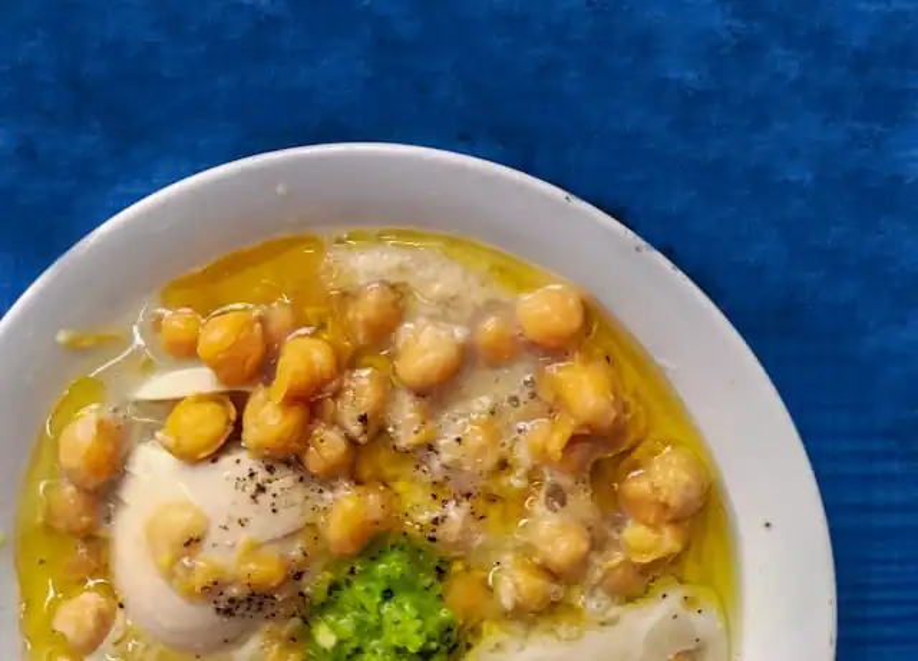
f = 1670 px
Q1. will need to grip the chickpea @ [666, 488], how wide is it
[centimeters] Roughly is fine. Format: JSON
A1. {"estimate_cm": 1}

